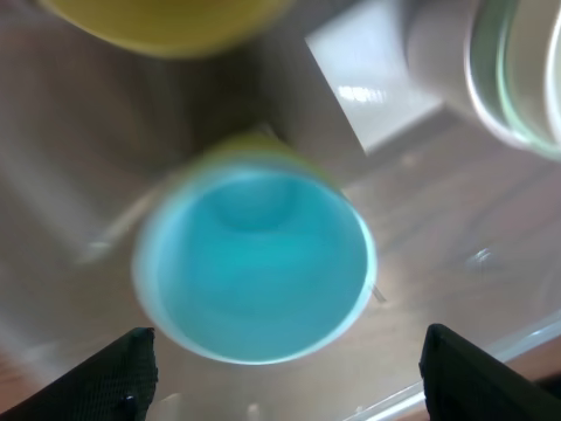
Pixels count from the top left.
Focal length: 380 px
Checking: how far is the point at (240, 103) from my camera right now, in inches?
8.5 in
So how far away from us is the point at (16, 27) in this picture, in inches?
7.6 in
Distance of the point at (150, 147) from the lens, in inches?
8.7 in
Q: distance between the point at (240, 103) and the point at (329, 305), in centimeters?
12.9 cm
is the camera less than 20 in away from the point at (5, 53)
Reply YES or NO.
YES
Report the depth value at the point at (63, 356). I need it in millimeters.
270 mm
